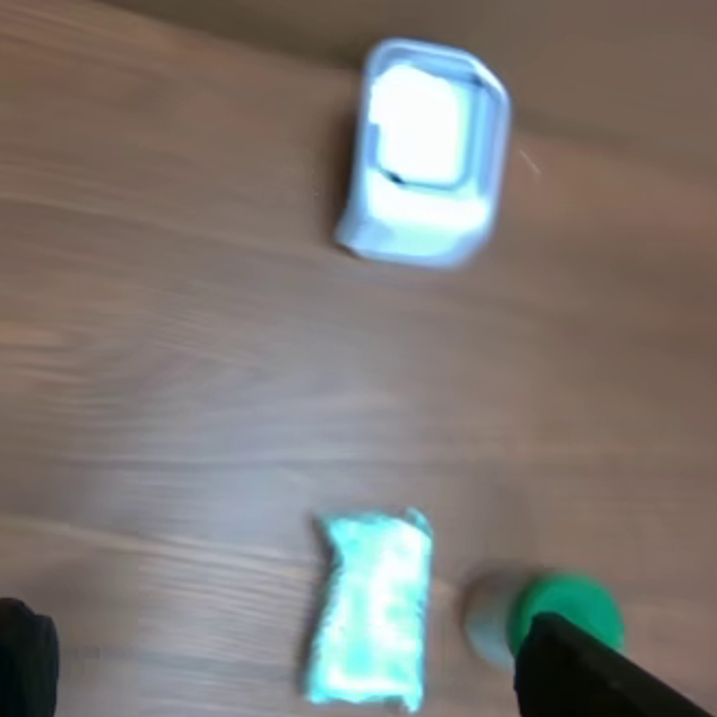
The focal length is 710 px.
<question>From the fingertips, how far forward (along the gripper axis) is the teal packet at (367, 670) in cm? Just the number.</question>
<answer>24.4</answer>
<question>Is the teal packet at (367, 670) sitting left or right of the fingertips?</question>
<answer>right</answer>
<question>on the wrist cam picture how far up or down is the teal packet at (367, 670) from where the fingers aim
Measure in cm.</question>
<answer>27.3 down</answer>
